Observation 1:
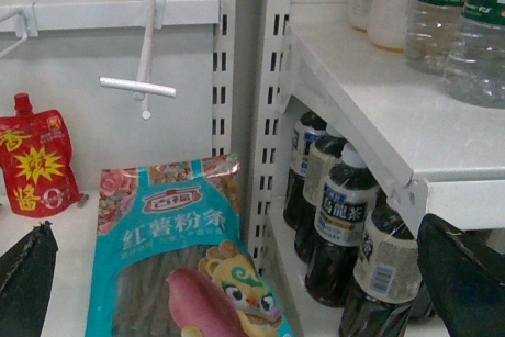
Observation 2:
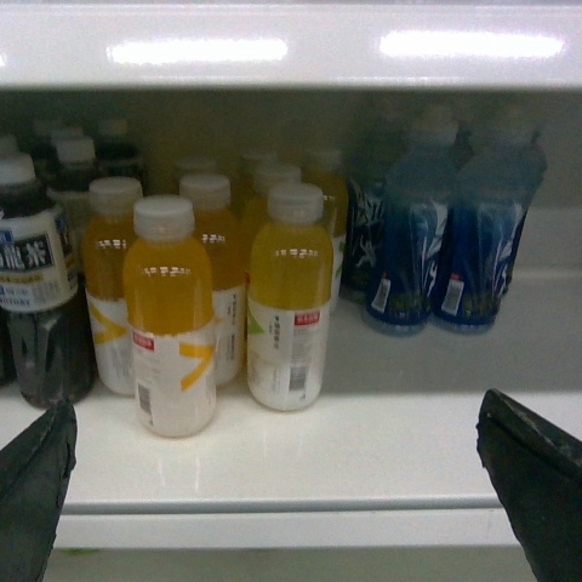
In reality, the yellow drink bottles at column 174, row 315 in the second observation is 6.0 cm wide.
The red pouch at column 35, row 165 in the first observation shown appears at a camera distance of 57.1 cm.
